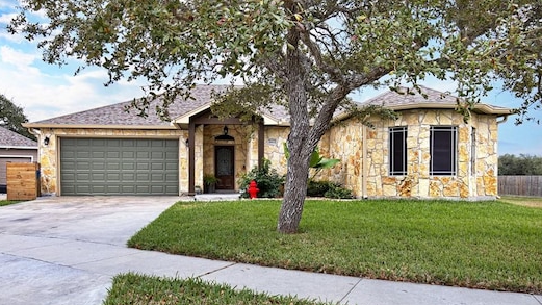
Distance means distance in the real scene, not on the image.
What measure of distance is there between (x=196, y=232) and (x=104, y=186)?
10.4 m

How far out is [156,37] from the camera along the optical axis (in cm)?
402

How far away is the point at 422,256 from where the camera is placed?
476 cm

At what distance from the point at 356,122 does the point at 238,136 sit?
5561 mm

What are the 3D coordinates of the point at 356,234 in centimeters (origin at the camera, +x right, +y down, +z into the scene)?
(136, 131, 620)

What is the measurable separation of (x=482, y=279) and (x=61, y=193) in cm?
1530

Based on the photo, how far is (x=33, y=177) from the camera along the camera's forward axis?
1377 centimetres

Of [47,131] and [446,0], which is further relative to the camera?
[47,131]

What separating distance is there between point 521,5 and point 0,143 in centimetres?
2593

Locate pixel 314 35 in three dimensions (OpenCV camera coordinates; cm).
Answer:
(76, -205, 694)

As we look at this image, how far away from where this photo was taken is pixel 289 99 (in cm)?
653

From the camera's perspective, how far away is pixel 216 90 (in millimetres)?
17752

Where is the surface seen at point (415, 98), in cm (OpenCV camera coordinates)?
(469, -175, 1284)

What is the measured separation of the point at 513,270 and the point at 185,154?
12.7m

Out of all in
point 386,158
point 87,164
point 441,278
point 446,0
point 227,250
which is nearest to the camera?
point 441,278

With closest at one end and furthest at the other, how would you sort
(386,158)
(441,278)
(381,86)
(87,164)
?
(441,278) < (381,86) < (386,158) < (87,164)

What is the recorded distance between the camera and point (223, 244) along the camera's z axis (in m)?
5.36

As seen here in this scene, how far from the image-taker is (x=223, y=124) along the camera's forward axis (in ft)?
47.6

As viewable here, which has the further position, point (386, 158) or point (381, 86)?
point (386, 158)

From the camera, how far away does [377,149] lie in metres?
12.7

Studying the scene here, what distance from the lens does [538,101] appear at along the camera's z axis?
7.40m

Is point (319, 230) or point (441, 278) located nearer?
point (441, 278)

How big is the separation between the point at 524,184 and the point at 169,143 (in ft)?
61.1
